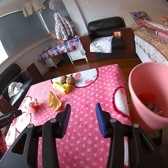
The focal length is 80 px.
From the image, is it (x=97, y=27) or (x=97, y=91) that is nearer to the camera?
(x=97, y=91)

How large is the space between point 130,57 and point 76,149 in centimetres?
147.8

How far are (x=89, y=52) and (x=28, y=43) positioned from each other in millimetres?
1603

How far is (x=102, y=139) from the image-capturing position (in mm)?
137

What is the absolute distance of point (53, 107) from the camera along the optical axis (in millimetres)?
250

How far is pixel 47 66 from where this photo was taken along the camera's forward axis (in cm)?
208.0

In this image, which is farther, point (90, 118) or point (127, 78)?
point (127, 78)

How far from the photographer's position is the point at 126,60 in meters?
1.188

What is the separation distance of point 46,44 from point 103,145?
8.604 feet

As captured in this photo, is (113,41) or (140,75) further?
(113,41)

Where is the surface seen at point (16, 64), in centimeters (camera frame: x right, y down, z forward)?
(-138.3, -40.2, 117.3)

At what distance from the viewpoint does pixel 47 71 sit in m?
2.121

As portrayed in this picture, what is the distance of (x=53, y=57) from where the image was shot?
1885 millimetres

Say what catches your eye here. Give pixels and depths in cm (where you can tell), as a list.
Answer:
- pink bin [156,98]
- yellow foil wrapper [62,88]: 29.2 cm

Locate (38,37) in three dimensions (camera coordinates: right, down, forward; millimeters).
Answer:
(-1318, -1380, 1755)

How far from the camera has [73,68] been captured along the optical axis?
5.408 feet

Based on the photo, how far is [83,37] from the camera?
1.221 metres

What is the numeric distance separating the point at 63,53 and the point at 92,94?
7.343ft
